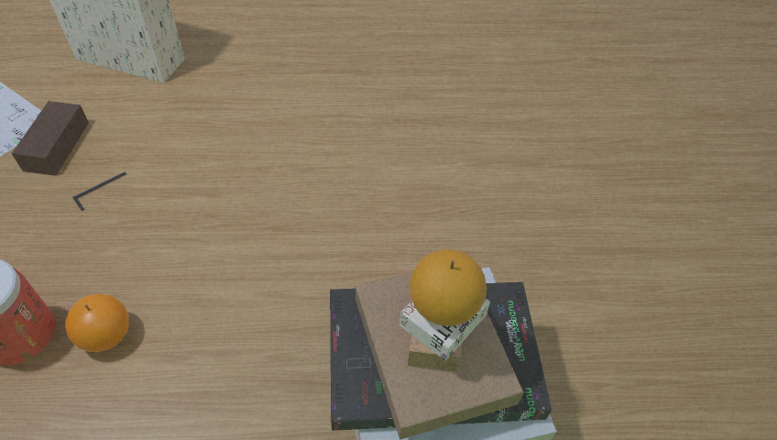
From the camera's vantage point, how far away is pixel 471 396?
56.3 centimetres

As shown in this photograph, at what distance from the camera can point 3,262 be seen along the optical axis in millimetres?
655

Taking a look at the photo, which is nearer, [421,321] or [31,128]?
[421,321]

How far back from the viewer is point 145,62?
96.1cm

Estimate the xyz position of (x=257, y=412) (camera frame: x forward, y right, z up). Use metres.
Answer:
(0.672, -0.137, -0.203)

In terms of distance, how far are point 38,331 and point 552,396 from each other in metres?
0.559

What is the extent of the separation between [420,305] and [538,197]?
1.328 feet

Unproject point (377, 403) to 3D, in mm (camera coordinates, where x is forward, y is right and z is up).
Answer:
(587, -11, -169)

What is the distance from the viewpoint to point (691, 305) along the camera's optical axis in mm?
767

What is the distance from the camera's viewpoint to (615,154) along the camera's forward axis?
0.917m

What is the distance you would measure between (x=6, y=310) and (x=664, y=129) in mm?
883

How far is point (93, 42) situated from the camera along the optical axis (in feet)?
3.166

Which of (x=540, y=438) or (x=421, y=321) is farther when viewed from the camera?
(x=540, y=438)

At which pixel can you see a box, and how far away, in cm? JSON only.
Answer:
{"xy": [432, 388], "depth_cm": 56.7}

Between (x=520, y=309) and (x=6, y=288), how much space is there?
0.517 metres

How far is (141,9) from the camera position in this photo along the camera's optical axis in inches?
34.72

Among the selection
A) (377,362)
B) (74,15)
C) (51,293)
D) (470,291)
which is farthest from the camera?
(74,15)

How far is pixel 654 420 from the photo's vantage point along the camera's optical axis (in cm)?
67.9
